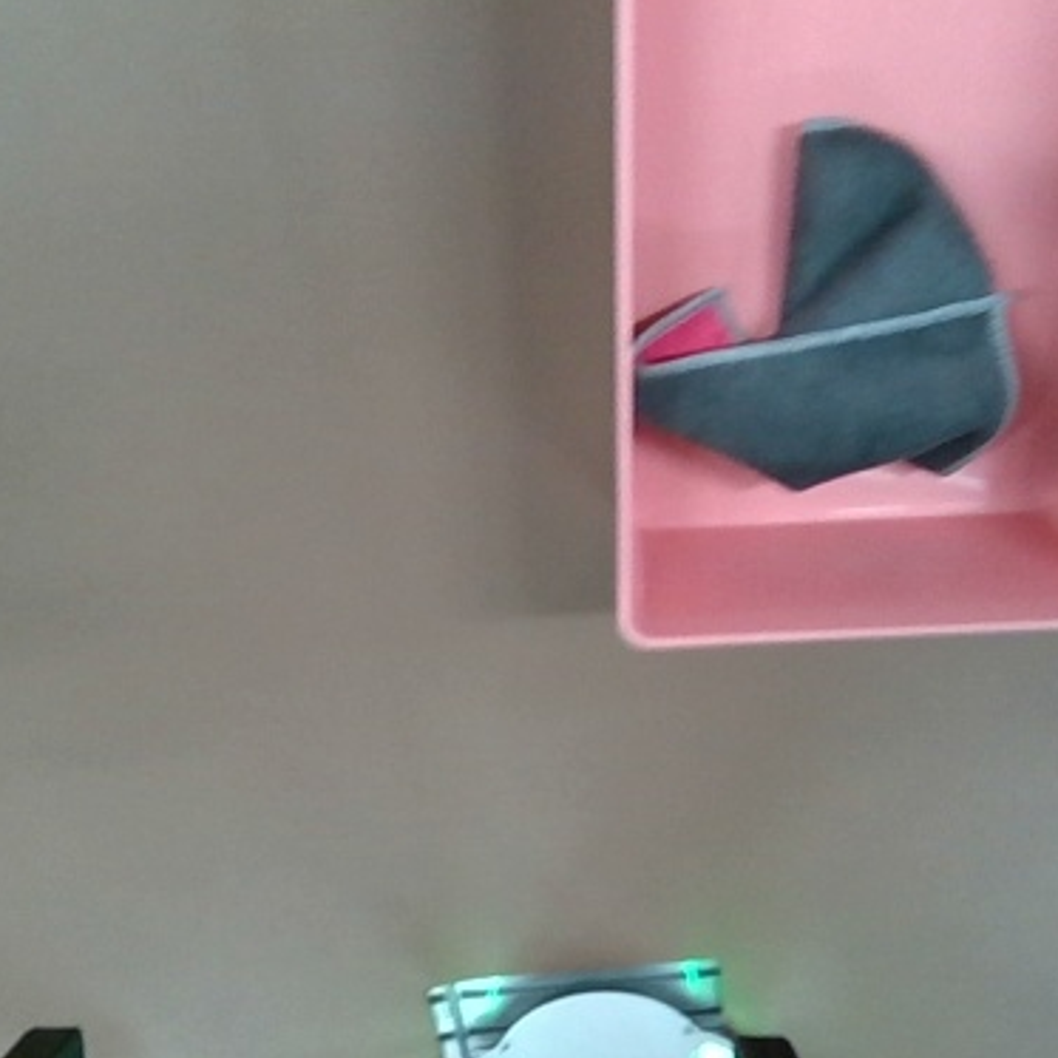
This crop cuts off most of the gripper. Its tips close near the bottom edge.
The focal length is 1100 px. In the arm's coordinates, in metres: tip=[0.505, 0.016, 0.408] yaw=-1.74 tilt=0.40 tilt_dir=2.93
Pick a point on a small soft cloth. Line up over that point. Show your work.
Small soft cloth: at (886, 367)
Going straight down, the gripper lands at: (476, 354)
Offset right in the picture ≈ 0.191 m
Offset up in the picture ≈ -0.003 m
Picture right, in the arm's axes = (cos(yaw), sin(yaw)) = (cos(-1.74), sin(-1.74)) = (-0.168, -0.986)
Picture up, in the arm's axes = (-sin(yaw), cos(yaw)) = (0.986, -0.168)
Move = offset right · picture right + offset up · picture up = 0.191 · (-0.168, -0.986) + (-0.003) · (0.986, -0.168) = (-0.035, -0.188) m
New position = tip + move = (0.505, 0.016) + (-0.035, -0.188) = (0.470, -0.172) m
Distance to move = √((-0.035)² + (-0.188)²) = 0.191 m
Already lined up (within 0.02 m)? 0.191 ≥ 0.02, so no
